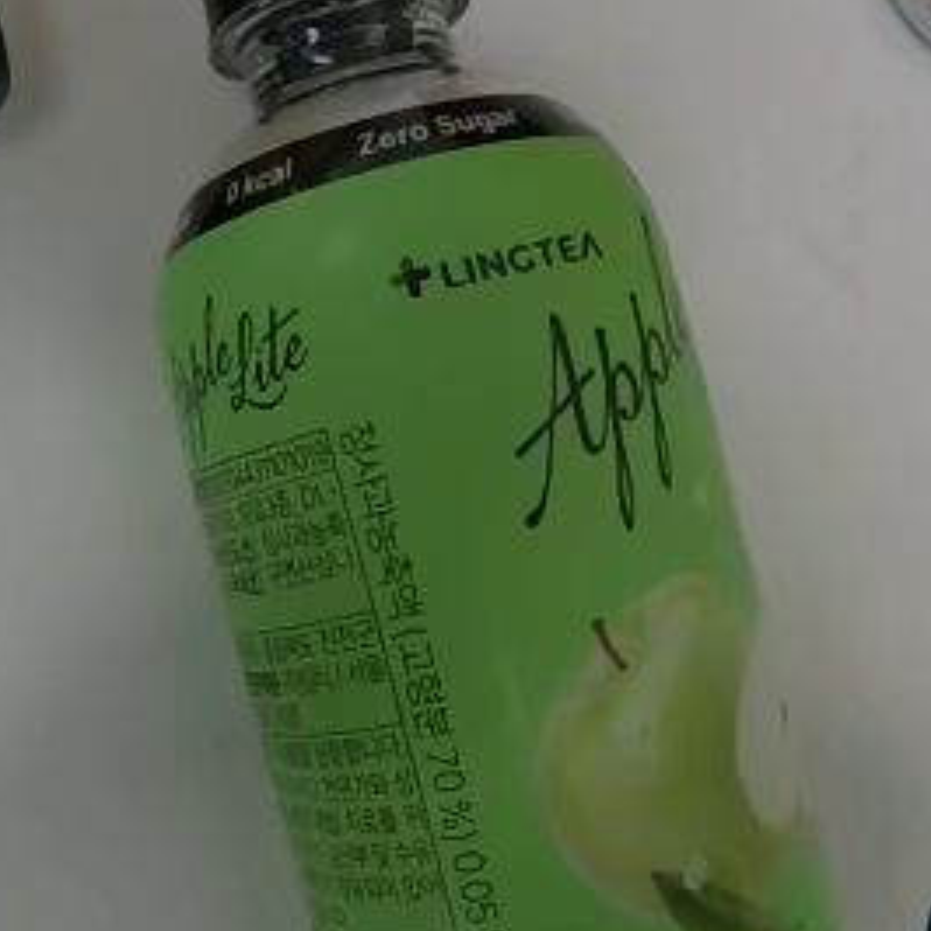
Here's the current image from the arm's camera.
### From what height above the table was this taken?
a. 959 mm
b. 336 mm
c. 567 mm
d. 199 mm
d. 199 mm

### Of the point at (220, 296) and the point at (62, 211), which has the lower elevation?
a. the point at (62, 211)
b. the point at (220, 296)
a. the point at (62, 211)

